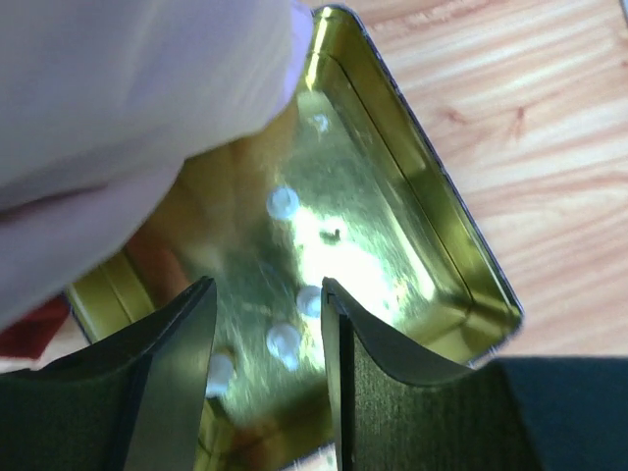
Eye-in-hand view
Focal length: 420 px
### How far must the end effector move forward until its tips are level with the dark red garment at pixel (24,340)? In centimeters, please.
Roughly 1.3 cm

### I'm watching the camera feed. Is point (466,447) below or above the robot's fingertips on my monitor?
Below

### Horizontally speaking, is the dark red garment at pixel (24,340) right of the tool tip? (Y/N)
N

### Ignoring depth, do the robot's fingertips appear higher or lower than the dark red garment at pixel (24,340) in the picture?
Higher

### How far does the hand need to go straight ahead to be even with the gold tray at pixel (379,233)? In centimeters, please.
Roughly 6.9 cm

